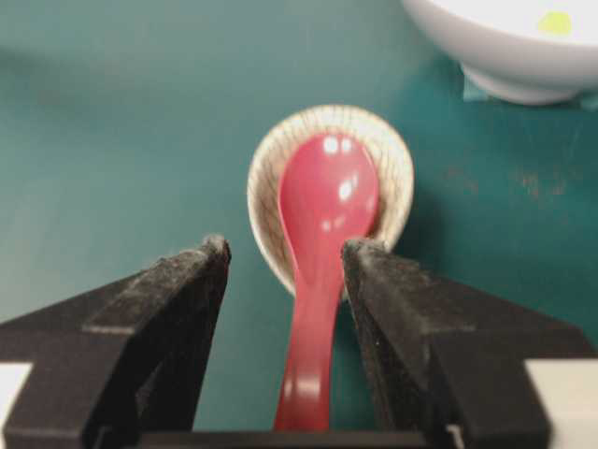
[INFO] the bowl near 505,56 observed depth (millimeters): 223
[INFO] depth reading for point 14,260 (millimeters): 247
[INFO] measured depth of the spoon near 313,319 (millimeters): 185
[INFO] point 319,117 depth estimate (millimeters): 239
